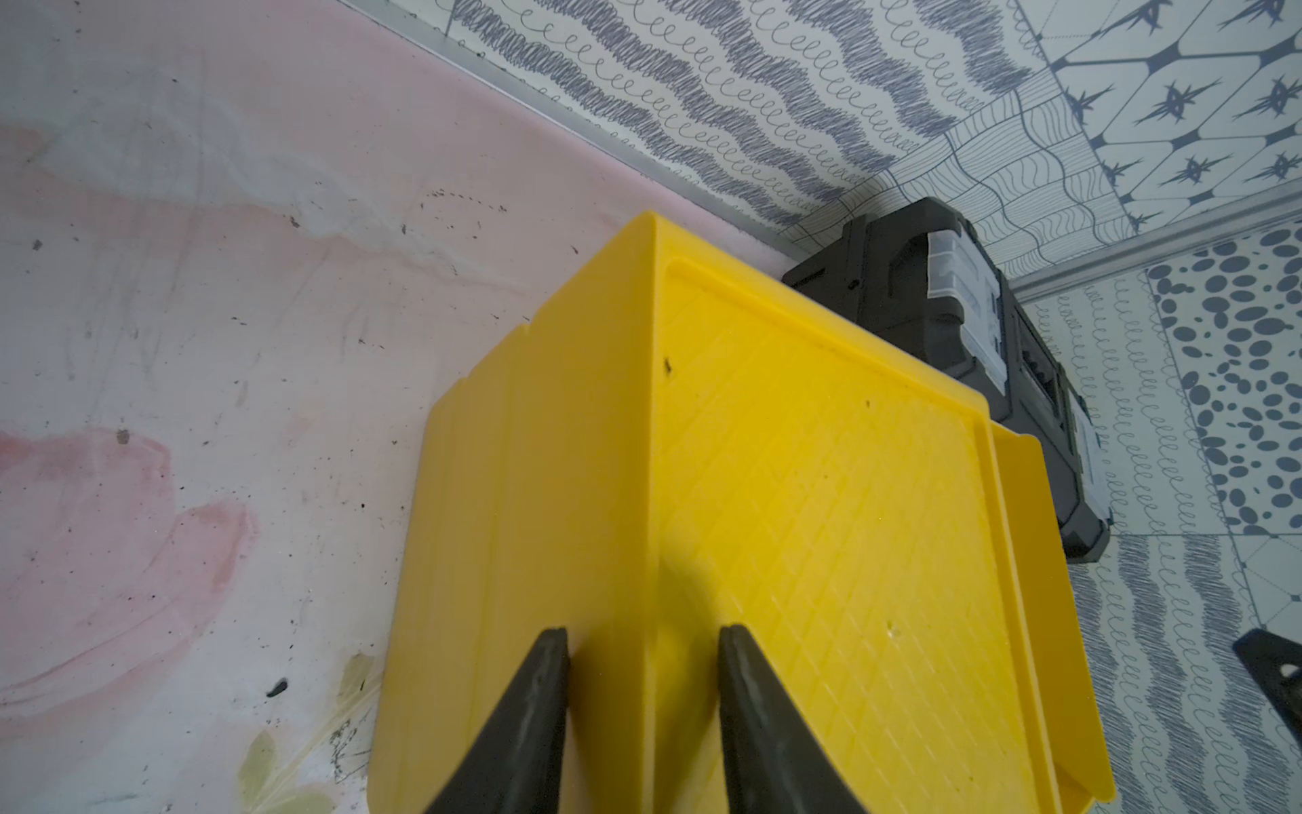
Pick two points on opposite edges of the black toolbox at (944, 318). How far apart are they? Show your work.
Actual size ≈ 39.8 cm
Edge pixels: (847, 223), (1102, 473)
Size in pixels = √((1102 − 847)² + (473 − 223)²) = 357 px
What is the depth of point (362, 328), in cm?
26.6
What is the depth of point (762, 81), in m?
0.372
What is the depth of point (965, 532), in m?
0.156
